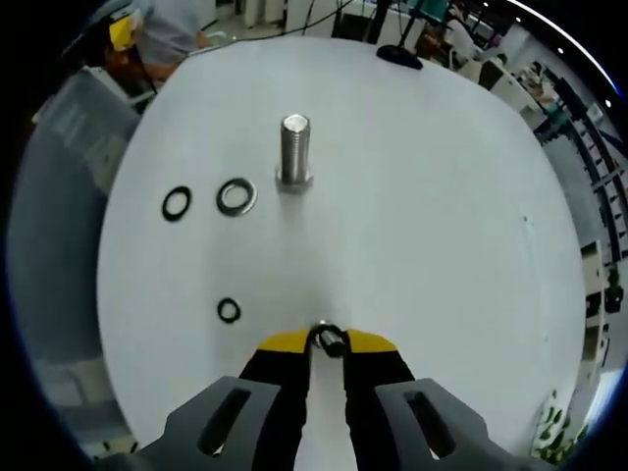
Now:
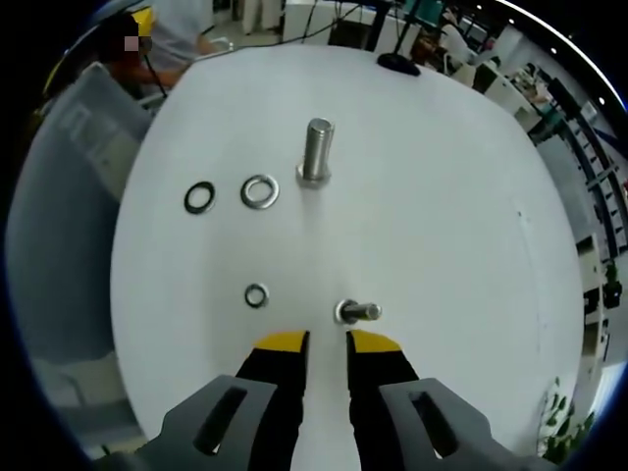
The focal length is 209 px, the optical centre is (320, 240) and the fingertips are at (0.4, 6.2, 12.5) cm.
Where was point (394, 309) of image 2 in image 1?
[387, 318]
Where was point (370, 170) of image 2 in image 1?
[361, 171]
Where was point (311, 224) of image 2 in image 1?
[291, 231]
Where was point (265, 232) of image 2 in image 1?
[240, 240]
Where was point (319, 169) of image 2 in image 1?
[298, 172]
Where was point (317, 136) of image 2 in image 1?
[292, 138]
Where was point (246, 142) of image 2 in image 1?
[228, 143]
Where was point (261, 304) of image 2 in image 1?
[235, 319]
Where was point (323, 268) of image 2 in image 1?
[302, 278]
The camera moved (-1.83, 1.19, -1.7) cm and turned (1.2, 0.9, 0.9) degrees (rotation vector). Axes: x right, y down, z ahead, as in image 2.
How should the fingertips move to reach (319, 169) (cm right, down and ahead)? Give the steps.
In image 1: (298, 172)
Lens distortion: small
Without the rotation = (298, 172) rotated by (-1.2, -0.9, -0.9) degrees = (294, 177)
Disparity in x = 294 - 319 = -25 px
Pixels from centre = 294 - 320 = -26 px
Depth = (focal length * move right - pixels from centre * move ahead) / disparity = (209 * (-1.83) - (-26) * (-1.7)) / (-25) = (-382.47 - 44.2) / (-25) = -426.67 / (-25) = 17.1 cm
Right of the camera: about -0.1 cm
Down from the camera: about -6.0 cm
From the fingertips = (right, down, depth) - fingertips = (-0.1, -6.0, 17.1) - (0.4, 6.2, 12.5) = (-0.5, -12.2, 4.6) cm
If I closed now, would that point be between the fingertips? no
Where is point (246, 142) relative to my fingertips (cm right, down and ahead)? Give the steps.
In image 1: (228, 143)
Lens distortion: too large to triangulate
Depth: about 19.7 cm
Right of the camera: about -7.9 cm
Down from the camera: about -10.5 cm
From the fingertips = (right, down, depth) - fingertips = (-7.9, -10.5, 19.7) - (0.4, 6.2, 12.5) = (-8.3, -16.7, 7.2) cm
If I closed now, would that point be between the fingertips? no
